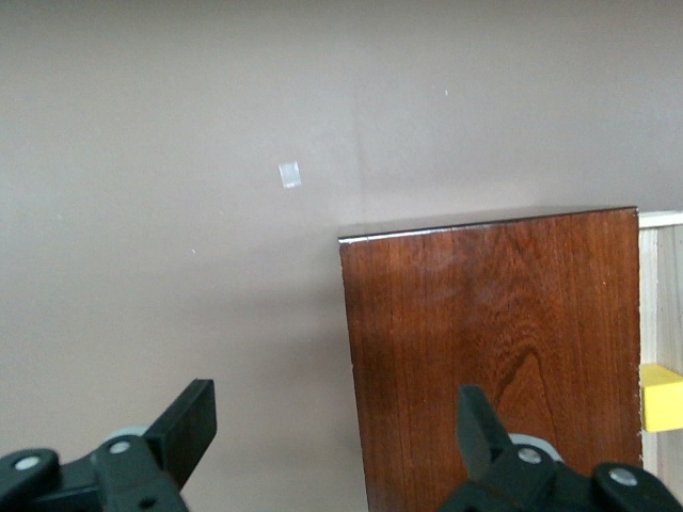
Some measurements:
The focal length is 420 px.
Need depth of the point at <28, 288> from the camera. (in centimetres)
57.0
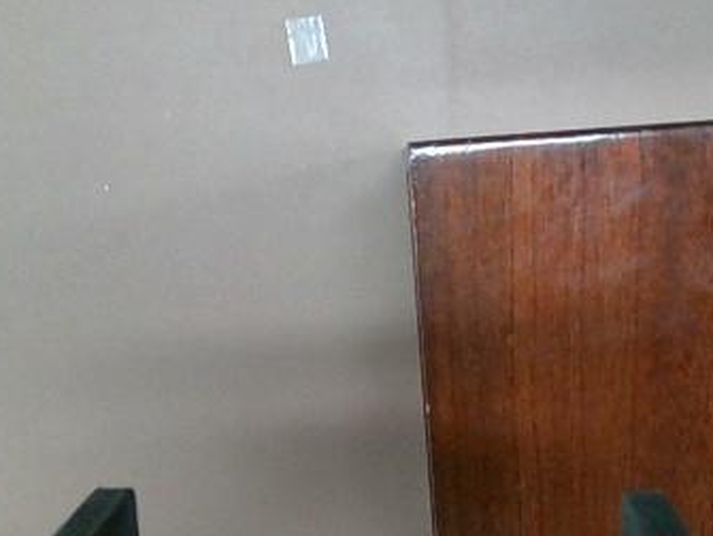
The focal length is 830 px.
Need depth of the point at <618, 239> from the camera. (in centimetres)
34.0
